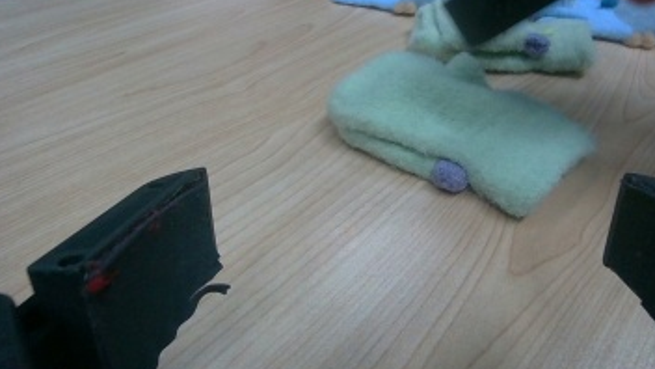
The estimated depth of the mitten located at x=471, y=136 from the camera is 175 mm.
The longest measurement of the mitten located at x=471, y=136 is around 108 mm.
